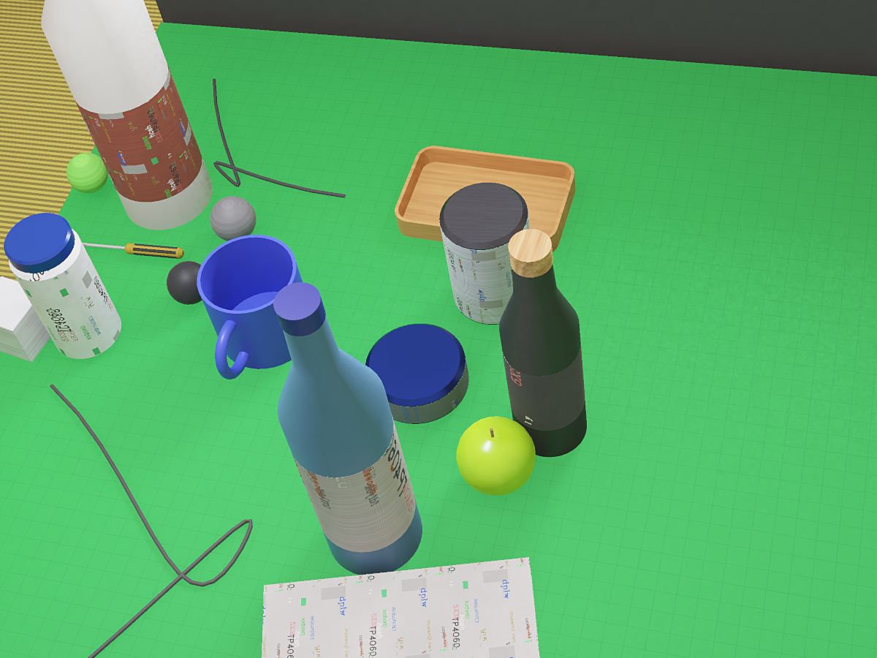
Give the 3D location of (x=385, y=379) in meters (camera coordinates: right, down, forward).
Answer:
(-0.044, 0.042, 1.147)

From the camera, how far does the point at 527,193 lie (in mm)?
1295

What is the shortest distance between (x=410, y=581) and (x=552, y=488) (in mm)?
140

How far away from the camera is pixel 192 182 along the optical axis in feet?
4.292

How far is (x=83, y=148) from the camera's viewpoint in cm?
230.6

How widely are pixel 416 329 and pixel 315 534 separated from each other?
7.65 inches

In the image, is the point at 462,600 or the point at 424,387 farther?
the point at 424,387

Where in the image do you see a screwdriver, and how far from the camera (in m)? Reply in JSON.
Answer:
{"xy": [145, 250], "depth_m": 1.304}

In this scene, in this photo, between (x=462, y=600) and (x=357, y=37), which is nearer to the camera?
(x=462, y=600)

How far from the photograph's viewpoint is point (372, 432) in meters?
0.939

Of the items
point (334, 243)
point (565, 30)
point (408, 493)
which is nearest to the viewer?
point (408, 493)

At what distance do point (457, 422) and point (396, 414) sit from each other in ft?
0.170

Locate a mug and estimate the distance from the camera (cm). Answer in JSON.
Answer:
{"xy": [244, 287], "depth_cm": 124.8}

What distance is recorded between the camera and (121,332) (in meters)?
1.260

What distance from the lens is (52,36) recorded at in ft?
3.785

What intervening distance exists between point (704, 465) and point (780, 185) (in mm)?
308

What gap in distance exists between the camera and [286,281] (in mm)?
1240

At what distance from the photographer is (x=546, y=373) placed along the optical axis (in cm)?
103.0

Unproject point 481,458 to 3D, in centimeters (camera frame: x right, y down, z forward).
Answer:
(3.4, 10.0, 106.9)
